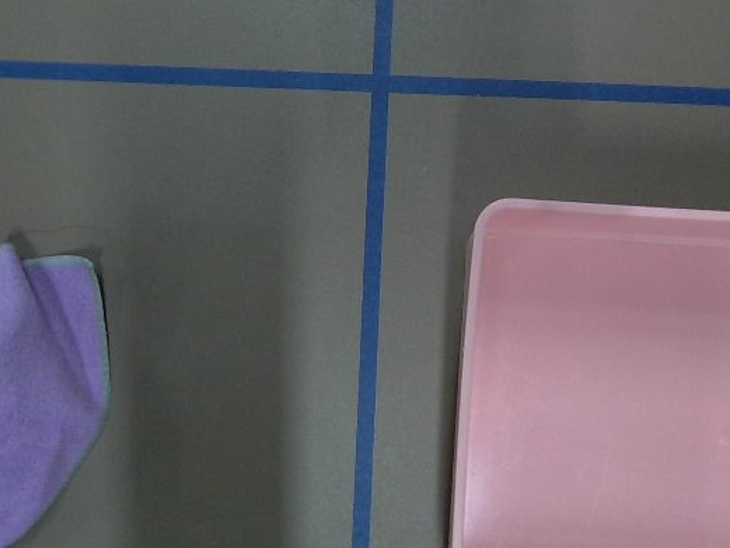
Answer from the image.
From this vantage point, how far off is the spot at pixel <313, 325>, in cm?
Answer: Depth: 37.6 cm.
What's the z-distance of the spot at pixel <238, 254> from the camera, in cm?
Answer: About 37.6 cm.
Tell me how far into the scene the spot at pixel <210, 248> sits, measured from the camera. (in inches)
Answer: I'd estimate 14.8 in.
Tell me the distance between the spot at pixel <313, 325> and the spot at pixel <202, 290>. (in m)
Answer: ~0.067 m
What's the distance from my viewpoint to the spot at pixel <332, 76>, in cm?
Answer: It's roughly 36.8 cm from the lens.
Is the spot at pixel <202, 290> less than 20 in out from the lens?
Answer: yep
